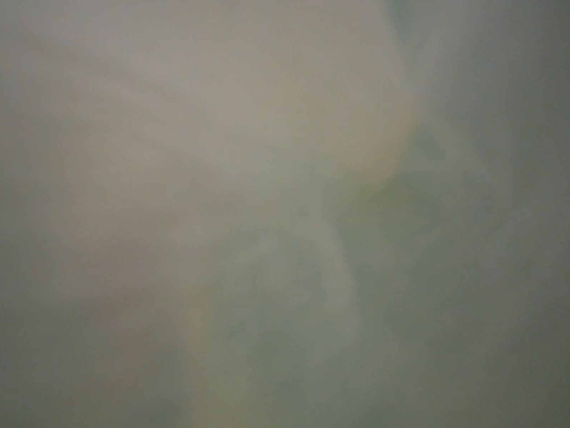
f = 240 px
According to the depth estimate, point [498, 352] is 11.6 cm from the camera.
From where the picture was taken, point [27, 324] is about 11.6 cm away.
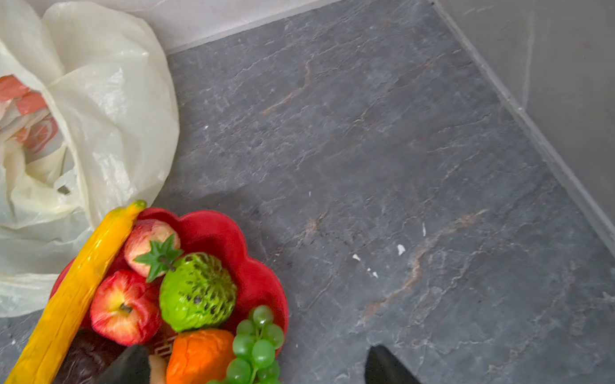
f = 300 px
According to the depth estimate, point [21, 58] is 23.6 cm from the camera.
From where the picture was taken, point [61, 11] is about 34.3 cm away.
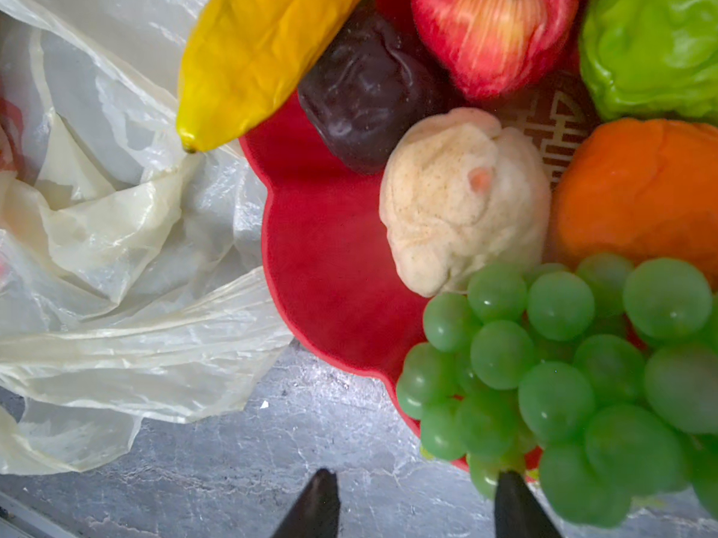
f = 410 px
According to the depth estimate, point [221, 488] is 26.3 cm from the camera.
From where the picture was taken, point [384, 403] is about 21.5 cm away.
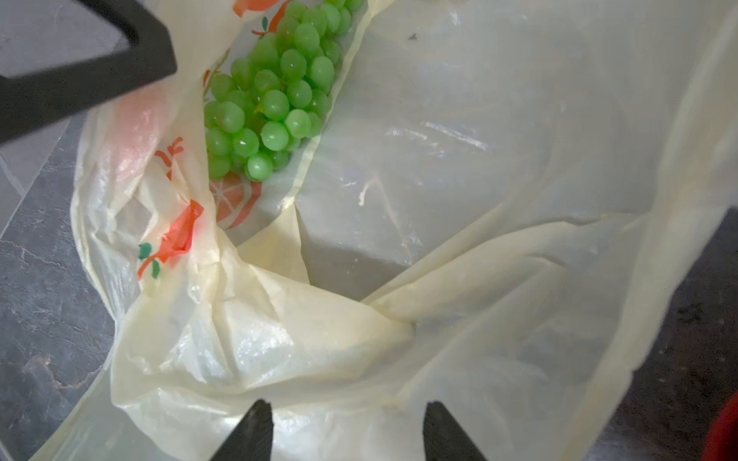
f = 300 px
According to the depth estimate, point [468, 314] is 18.7 cm from the camera.
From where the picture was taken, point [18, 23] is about 31.6 cm away.
